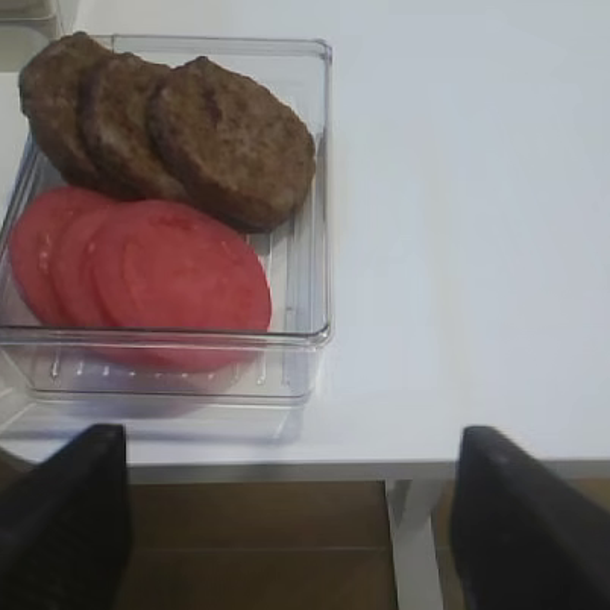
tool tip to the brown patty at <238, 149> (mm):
254
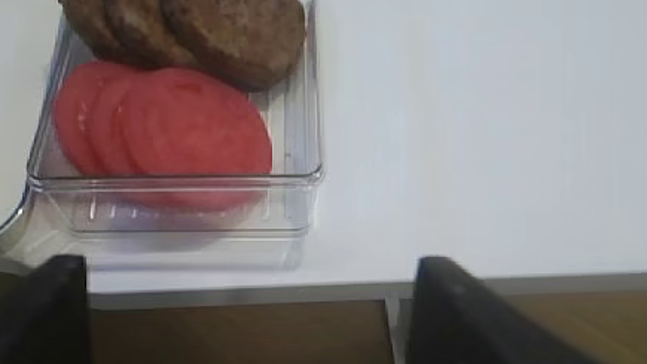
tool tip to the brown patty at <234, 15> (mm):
297
